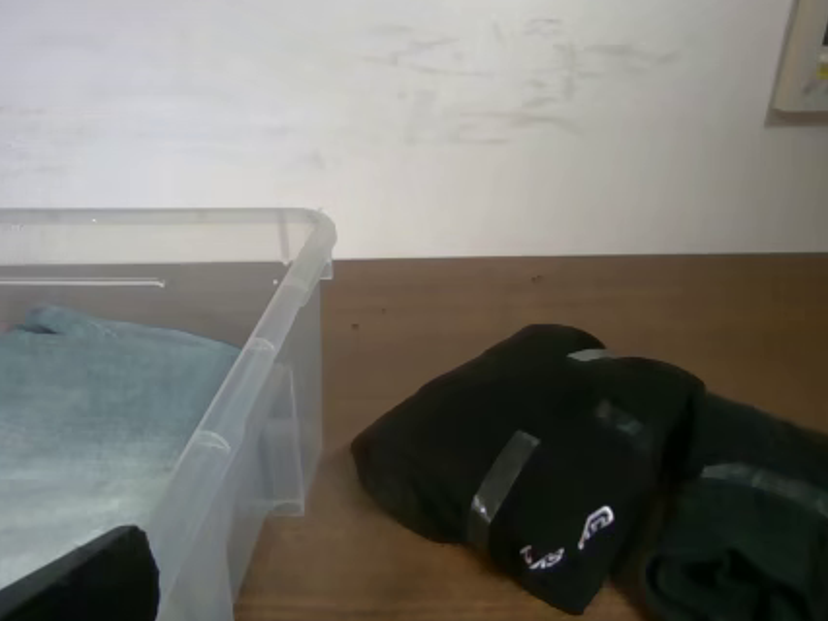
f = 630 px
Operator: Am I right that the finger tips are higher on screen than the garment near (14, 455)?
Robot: No.
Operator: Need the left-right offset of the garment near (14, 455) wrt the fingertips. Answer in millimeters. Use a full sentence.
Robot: The sideways correction needed to align the end effector with the garment near (14, 455) is 199 mm left.
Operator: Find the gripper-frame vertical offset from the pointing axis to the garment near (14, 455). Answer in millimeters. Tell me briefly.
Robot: Move 97 mm down.
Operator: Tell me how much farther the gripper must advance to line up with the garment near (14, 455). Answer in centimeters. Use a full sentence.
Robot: In the gripper's forward direction, the gap from the tips to the garment near (14, 455) measures 15.9 cm.
